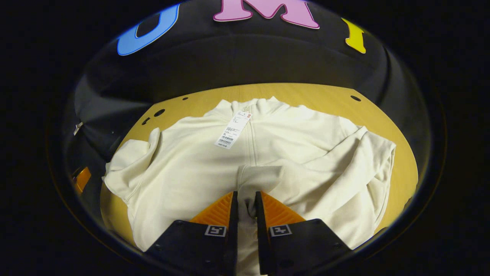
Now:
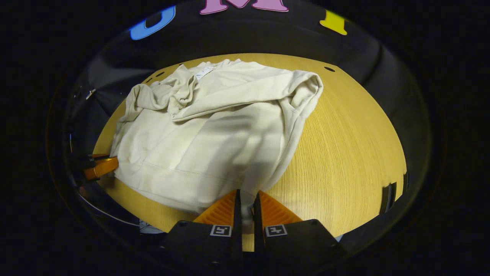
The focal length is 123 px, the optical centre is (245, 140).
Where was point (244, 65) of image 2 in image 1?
[291, 112]
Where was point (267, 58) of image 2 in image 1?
[298, 92]
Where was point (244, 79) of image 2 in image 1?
[312, 142]
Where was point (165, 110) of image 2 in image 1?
hidden
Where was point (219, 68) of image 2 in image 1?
[258, 115]
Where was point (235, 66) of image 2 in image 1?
[279, 112]
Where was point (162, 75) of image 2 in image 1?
[163, 115]
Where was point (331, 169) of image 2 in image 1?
out of view
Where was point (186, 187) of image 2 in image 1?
out of view
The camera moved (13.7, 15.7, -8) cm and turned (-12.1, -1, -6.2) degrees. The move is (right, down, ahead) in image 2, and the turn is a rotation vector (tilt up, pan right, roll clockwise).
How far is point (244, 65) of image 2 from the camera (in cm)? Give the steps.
Match in image 1: (291, 112)
Lens distortion: too large to triangulate
Depth ≈ 33.4 cm
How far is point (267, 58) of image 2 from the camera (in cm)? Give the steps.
Match in image 1: (298, 92)
Lens distortion: too large to triangulate
Depth ≈ 43.1 cm
